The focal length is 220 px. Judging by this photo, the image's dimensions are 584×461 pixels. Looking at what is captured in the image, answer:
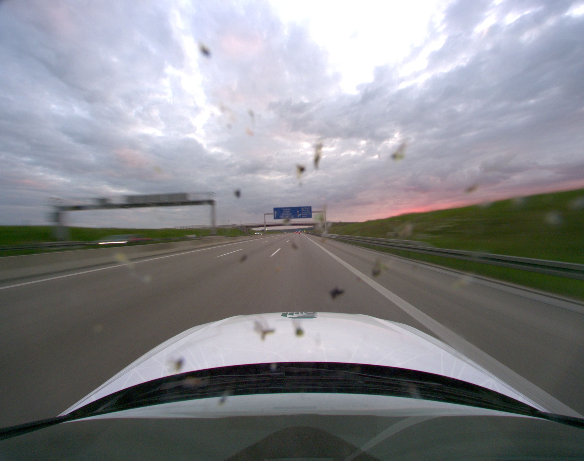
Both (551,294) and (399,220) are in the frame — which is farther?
(399,220)

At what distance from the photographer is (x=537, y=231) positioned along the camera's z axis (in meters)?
9.24

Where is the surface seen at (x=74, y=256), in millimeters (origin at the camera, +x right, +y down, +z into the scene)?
(-10116, 1234, 9960)

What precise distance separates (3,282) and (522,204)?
74.2ft

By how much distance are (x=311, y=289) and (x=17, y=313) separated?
20.3 ft

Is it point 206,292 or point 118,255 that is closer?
point 206,292

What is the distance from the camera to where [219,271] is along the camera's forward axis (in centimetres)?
873

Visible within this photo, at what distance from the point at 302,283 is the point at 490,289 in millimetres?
4692

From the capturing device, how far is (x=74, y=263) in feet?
32.4

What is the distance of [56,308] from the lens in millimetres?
4641

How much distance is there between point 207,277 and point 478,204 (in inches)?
828

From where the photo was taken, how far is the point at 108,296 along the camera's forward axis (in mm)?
5428

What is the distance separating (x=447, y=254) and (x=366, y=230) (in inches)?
1005

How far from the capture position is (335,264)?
9.85 meters

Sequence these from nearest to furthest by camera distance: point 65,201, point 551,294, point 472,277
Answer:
1. point 551,294
2. point 472,277
3. point 65,201

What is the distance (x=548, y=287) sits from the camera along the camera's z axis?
205 inches

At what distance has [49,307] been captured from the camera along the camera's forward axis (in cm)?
476

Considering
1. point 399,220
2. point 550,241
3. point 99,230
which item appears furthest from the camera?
point 99,230

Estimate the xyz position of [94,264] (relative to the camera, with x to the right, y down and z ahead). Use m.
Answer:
(-9.90, 1.69, 10.73)

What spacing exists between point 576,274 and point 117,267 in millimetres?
15102

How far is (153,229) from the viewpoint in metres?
53.8

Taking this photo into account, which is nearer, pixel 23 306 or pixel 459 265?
pixel 23 306

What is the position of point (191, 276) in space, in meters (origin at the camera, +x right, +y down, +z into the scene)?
(-3.72, 1.66, 7.77)
